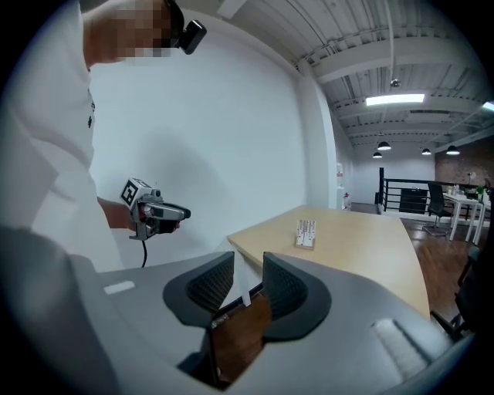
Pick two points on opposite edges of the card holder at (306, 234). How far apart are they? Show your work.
Physical span ~ 8.9 cm
Edges: (296, 232), (315, 234)
Span in the image = sqrt((315 - 296)**2 + (234 - 232)**2) = 19 px
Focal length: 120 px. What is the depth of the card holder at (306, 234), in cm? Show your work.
Distance = focal length * physical span / span in the image = 120 * 8.9 / 19 = 56.2 cm
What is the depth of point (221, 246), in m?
0.709
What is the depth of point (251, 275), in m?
0.847
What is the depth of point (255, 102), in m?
0.817
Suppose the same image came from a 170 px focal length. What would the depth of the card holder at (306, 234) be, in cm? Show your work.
Distance = focal length * physical span / span in the image = 170 * 8.9 / 19 = 79.6 cm
